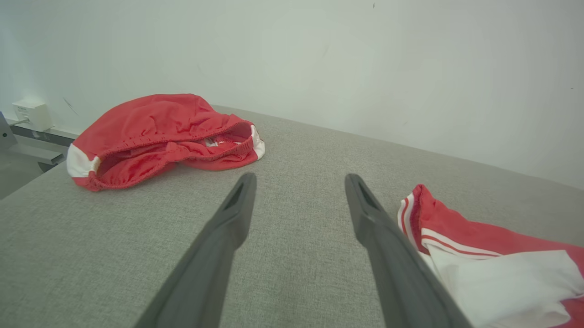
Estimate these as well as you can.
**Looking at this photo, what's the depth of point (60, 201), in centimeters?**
20.8

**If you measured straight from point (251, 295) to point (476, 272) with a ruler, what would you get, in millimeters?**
186

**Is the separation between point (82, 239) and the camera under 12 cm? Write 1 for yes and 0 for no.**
0

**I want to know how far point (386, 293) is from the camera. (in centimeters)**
6.7

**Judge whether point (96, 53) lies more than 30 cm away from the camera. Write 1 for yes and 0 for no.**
1

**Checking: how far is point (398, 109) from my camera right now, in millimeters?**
593

